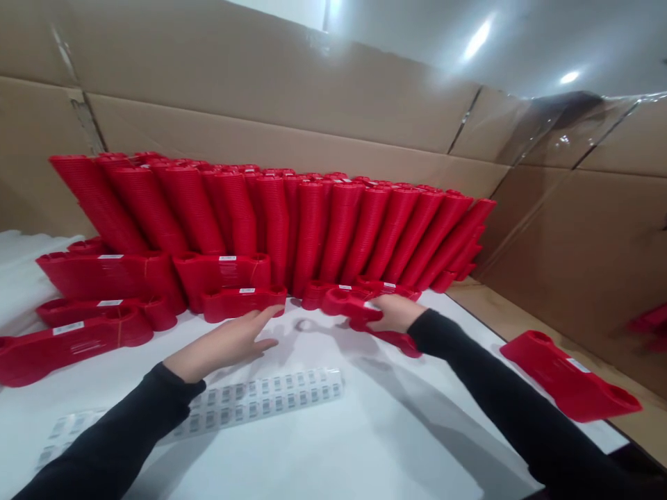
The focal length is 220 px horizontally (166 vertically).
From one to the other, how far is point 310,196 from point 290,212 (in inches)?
2.21

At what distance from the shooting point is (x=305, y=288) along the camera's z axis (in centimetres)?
46.5

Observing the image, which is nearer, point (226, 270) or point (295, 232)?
point (226, 270)

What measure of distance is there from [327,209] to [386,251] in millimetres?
186

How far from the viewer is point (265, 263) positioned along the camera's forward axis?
39.1cm

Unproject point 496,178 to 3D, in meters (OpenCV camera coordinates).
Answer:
(0.458, -0.269, 0.628)

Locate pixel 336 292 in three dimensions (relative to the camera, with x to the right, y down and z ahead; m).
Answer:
(0.005, 0.092, 0.354)

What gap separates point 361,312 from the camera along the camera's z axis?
360 mm

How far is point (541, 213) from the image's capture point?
1.810 ft

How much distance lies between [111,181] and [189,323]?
32.7 centimetres

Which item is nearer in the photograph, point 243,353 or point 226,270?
point 243,353

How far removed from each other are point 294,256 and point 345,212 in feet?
0.535

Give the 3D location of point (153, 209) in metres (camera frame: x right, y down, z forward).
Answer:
(-0.265, -0.078, 0.317)

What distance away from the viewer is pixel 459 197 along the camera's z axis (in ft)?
1.508

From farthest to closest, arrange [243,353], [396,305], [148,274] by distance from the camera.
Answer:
[148,274], [396,305], [243,353]

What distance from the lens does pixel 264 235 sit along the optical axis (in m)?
0.409

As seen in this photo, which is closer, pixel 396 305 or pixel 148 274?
pixel 396 305

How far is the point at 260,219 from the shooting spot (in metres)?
0.387

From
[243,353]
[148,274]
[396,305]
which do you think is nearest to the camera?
[243,353]

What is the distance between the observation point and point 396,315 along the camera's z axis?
30.3cm

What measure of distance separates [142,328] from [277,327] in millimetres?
213

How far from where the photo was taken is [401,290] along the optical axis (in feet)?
1.615

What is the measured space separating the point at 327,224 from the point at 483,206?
0.343m
